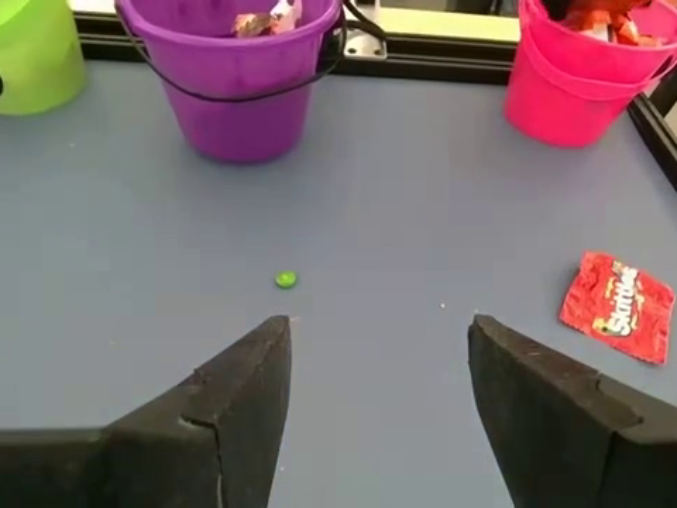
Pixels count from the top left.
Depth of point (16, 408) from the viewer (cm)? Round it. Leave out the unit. 27
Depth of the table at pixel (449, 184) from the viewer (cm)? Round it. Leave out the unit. 43
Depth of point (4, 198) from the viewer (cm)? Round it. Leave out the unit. 37
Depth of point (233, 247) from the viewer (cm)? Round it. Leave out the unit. 36
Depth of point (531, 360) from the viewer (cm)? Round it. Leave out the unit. 8
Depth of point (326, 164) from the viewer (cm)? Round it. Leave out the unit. 43
